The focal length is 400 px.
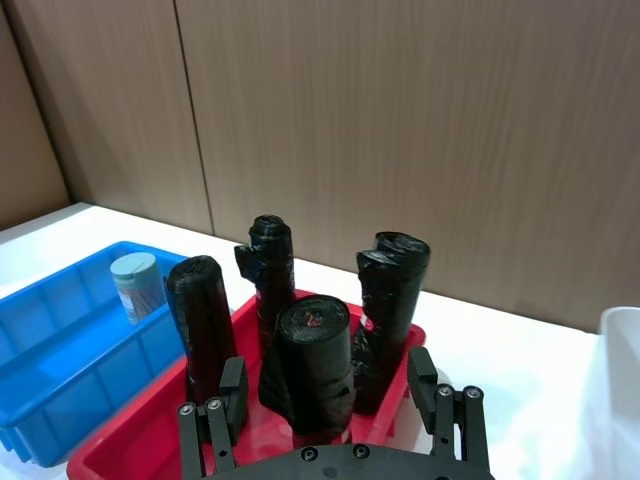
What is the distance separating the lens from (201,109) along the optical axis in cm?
58.7

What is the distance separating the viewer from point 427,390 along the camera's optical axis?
5.60 inches

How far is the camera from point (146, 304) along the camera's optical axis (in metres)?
0.454

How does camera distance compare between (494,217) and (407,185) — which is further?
(407,185)

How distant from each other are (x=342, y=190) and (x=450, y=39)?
217 mm

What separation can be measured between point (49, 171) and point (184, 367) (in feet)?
2.279

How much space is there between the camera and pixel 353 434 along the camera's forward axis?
346mm

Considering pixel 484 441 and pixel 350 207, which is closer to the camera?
pixel 484 441

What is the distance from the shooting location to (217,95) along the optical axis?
1.845 ft

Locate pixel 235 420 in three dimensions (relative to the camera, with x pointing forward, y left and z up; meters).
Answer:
(0.139, 0.029, -0.064)

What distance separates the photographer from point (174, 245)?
667 millimetres

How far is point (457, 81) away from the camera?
40.8cm

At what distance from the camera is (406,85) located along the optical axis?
0.434 meters

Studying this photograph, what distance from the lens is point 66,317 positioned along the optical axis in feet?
1.537

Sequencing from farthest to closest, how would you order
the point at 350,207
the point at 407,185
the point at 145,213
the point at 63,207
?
the point at 63,207 → the point at 145,213 → the point at 350,207 → the point at 407,185

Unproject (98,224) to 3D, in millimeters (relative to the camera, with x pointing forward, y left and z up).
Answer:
(743, 417, 30)

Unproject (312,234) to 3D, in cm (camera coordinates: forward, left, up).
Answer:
(58.7, 0.9, 0.9)

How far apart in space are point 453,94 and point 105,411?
0.464 metres

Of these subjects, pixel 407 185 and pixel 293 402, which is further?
pixel 407 185

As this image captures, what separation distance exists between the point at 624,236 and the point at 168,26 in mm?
619

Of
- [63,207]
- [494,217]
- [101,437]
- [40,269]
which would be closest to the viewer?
[101,437]

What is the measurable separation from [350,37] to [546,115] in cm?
22.3

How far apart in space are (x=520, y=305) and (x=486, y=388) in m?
0.140
